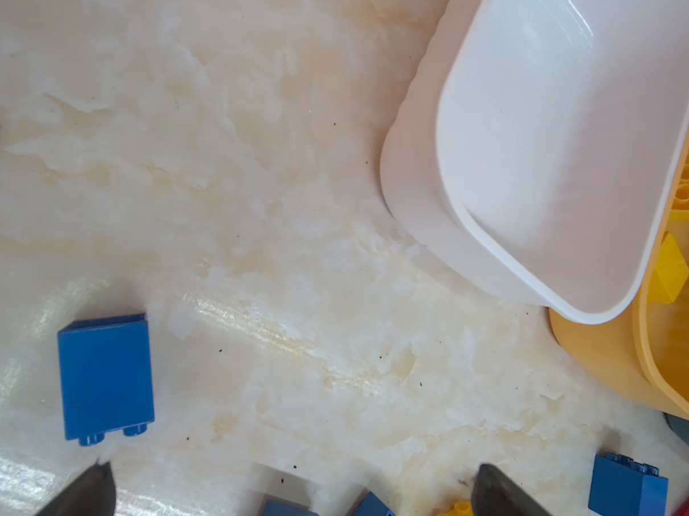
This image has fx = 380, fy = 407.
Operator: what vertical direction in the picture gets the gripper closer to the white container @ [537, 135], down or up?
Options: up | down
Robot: up
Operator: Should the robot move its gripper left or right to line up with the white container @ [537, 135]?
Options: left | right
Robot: right
